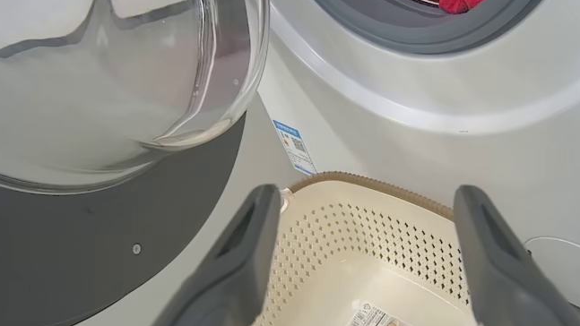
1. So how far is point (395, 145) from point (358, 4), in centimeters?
16.2 cm.
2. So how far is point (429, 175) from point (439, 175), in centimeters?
1.5 cm.
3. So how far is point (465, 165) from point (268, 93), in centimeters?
31.4 cm.
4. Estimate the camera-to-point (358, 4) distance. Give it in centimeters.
42.9 cm.
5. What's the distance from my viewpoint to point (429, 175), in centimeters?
47.7 cm.
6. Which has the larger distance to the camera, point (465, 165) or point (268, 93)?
Point (268, 93).
